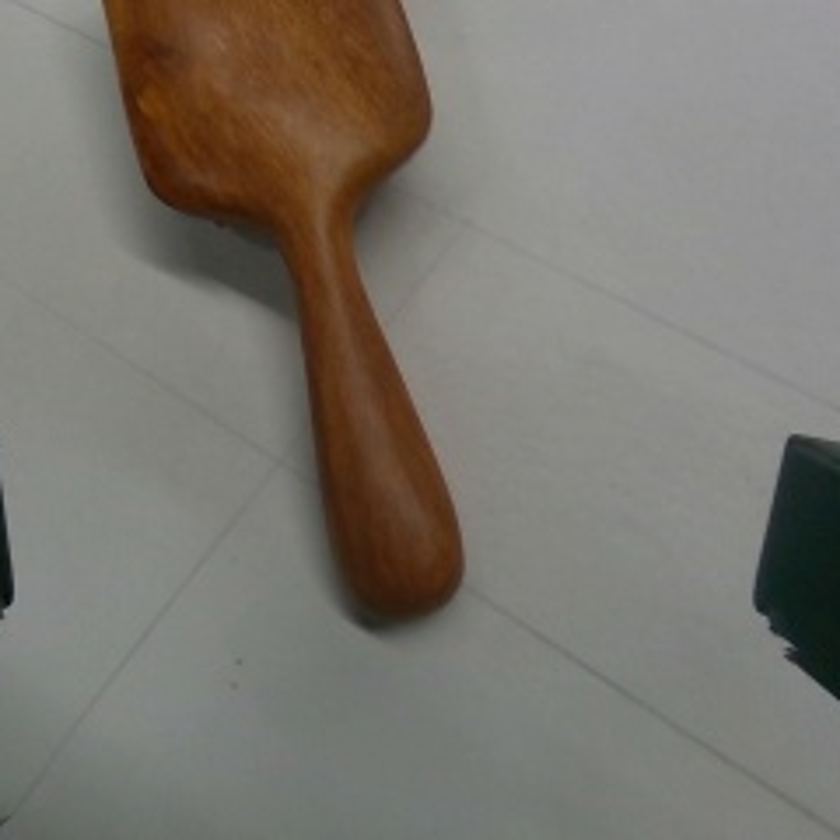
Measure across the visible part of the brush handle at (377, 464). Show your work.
Real span ≈ 10.0 cm
Opposite edges: (316, 220), (415, 614)
Span in pixels = √((415 − 316)² + (614 − 220)²) = 406 px
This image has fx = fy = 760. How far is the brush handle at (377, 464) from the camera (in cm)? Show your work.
Depth = focal length × real span / span in pixels = 760 × 10.0 / 406 = 18.7 cm
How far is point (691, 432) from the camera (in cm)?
19.5
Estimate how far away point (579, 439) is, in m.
0.197
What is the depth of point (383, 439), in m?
0.177
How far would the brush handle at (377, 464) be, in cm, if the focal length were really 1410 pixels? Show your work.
Depth = focal length × real span / span in pixels = 1410 × 10.0 / 406 = 34.7 cm
